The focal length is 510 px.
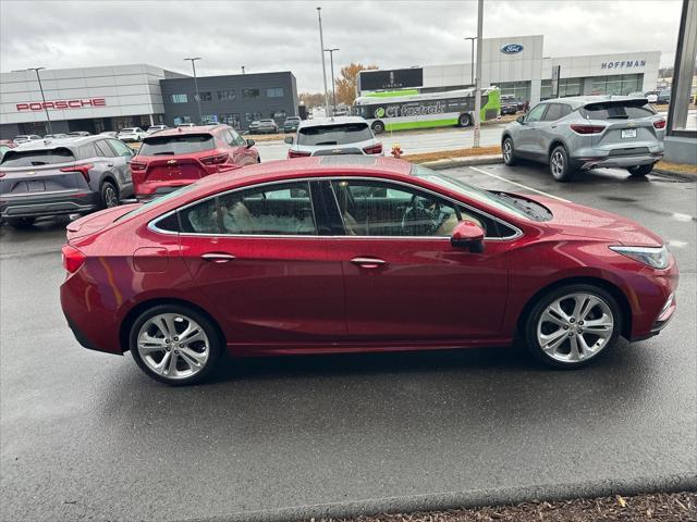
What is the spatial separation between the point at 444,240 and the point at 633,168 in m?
9.90

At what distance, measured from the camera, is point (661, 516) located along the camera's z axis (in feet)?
7.84

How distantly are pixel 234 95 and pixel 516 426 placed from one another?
7256 centimetres

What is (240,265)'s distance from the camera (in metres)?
3.47

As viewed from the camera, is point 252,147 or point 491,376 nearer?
point 491,376

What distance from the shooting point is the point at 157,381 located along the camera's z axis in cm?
376

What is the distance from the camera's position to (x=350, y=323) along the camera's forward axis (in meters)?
3.56

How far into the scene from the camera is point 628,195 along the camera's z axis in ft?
31.6

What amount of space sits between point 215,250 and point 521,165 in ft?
40.9

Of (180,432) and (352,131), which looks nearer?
(180,432)

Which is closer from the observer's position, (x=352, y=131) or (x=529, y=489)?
(x=529, y=489)

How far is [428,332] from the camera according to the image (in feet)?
11.8

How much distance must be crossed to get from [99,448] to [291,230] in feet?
5.98

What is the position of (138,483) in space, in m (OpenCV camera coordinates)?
(-1.16, 1.23, 2.81)

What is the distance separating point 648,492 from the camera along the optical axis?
8.36ft

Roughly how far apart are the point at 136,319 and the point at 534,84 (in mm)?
62856

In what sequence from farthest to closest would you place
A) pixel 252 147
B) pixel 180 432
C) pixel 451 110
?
pixel 451 110
pixel 252 147
pixel 180 432

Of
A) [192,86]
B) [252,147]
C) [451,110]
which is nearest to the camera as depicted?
[252,147]

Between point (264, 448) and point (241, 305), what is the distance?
3.24ft

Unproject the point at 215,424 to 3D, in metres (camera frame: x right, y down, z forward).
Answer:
(-0.86, 1.06, 3.30)

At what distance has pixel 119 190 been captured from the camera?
10430 mm

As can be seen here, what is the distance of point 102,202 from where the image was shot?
9.59m

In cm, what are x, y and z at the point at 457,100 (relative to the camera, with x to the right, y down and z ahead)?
(769, -1129, 3575)
